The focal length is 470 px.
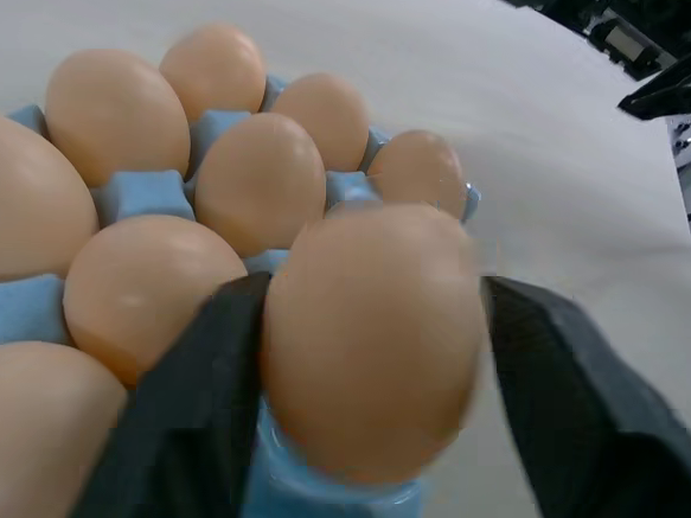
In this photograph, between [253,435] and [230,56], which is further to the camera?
[230,56]

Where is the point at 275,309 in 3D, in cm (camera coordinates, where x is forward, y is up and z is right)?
(8.1, -0.9, -1.2)

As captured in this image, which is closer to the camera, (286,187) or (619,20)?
(286,187)

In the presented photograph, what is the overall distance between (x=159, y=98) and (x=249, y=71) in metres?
0.043

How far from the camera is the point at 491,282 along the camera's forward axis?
0.299 feet

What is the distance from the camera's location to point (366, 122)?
0.600ft

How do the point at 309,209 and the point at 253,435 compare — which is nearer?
the point at 253,435

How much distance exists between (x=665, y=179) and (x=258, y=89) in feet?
1.118

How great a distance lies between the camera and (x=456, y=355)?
0.250 ft

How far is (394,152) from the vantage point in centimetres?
17.2

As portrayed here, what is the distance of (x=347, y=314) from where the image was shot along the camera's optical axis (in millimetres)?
74

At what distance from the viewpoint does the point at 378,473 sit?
0.256 feet

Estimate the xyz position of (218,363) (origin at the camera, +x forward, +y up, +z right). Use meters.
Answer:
(0.065, -0.015, -0.018)

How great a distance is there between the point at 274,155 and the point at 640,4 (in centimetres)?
20.2

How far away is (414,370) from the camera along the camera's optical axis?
0.073 meters

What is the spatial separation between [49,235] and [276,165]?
6.2 centimetres

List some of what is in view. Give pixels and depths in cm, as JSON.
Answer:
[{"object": "egg", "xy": [372, 334], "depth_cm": 7.3}]

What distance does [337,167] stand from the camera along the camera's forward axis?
6.77 inches
